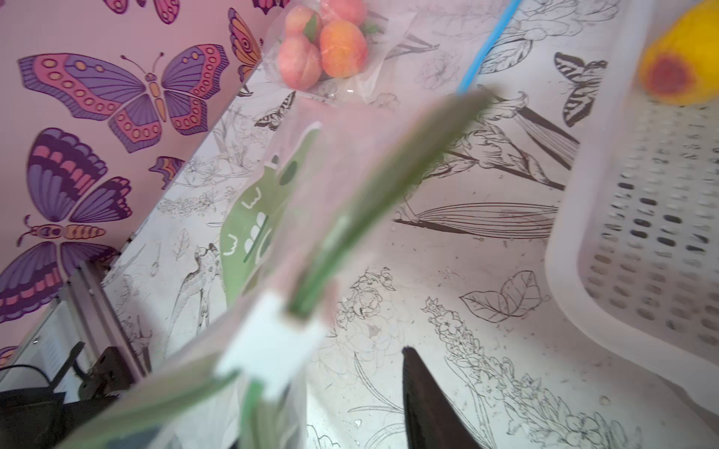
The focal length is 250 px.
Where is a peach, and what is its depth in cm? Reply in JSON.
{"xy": [343, 44], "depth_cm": 35.1}
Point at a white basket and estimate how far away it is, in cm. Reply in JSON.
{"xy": [633, 262], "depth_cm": 20.2}
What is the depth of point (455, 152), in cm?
29.4
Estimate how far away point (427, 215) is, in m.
0.28
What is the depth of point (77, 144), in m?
0.41
